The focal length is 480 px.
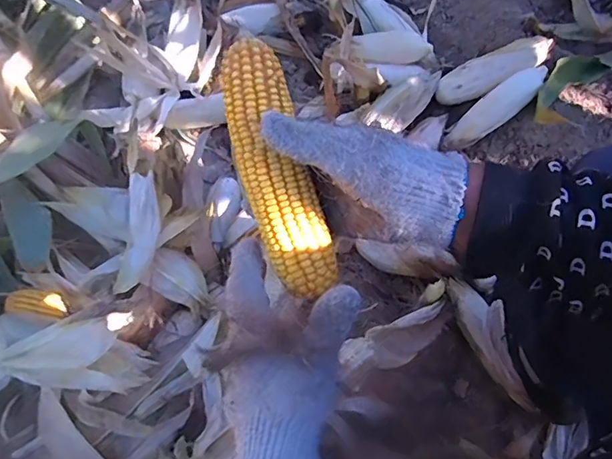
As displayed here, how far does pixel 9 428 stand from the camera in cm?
76.5

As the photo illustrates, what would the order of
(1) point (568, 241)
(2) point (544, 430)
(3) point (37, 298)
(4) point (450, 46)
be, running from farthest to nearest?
(4) point (450, 46)
(3) point (37, 298)
(2) point (544, 430)
(1) point (568, 241)

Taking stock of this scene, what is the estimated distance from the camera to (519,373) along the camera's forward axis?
0.693 m

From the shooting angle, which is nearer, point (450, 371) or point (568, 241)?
point (568, 241)

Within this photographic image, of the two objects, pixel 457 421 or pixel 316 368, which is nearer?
pixel 316 368

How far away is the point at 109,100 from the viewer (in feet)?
3.686

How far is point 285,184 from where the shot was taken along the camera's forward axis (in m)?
0.362

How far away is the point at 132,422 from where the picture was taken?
2.278 ft

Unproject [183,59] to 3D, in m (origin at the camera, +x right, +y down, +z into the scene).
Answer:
(-0.251, -0.359, 1.062)

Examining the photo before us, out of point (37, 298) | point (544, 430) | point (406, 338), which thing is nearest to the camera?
point (406, 338)

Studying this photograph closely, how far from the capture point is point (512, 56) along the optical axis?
2.802ft

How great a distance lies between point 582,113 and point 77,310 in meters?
0.950

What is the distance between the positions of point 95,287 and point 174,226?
0.149 m

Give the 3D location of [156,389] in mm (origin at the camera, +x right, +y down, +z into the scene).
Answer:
(-222, 245, 761)

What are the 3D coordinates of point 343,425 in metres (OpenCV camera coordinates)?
(0.061, 0.304, 0.728)

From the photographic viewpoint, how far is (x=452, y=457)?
724 millimetres

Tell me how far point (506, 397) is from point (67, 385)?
0.675 meters

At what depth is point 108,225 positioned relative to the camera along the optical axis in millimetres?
918

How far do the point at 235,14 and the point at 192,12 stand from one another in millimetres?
102

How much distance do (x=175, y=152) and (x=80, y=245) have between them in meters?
0.320

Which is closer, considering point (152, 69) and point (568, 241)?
point (568, 241)

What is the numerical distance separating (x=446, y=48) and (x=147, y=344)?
2.697ft

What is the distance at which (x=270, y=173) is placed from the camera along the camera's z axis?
0.360 m
